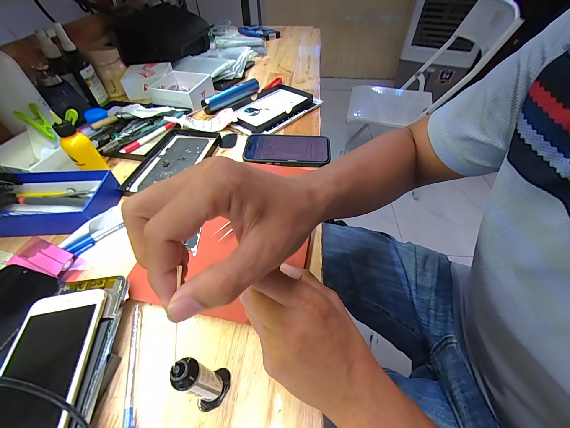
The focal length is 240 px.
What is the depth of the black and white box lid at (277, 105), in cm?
52.7
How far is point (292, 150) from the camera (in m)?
0.419
